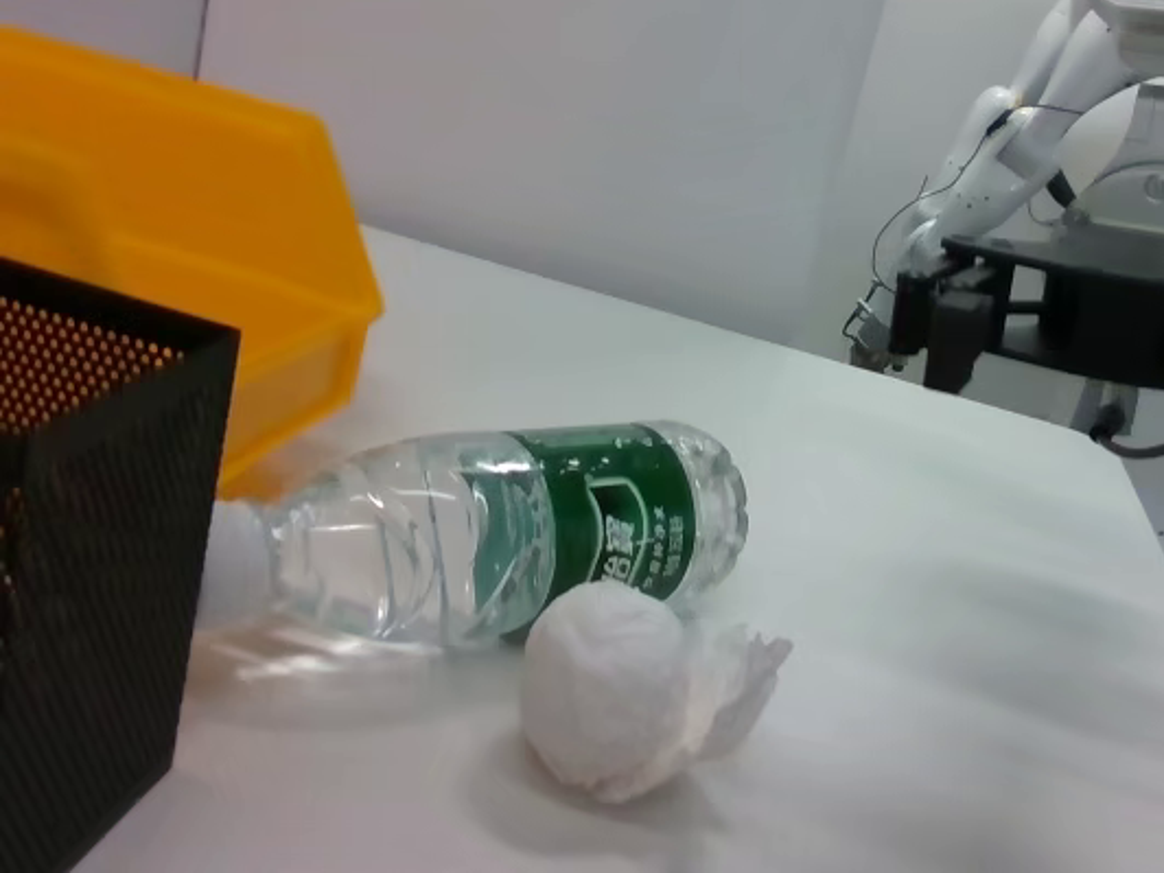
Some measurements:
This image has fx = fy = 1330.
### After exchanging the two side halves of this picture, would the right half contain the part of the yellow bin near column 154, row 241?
Yes.

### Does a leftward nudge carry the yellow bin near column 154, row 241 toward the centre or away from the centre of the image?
Away from the centre.

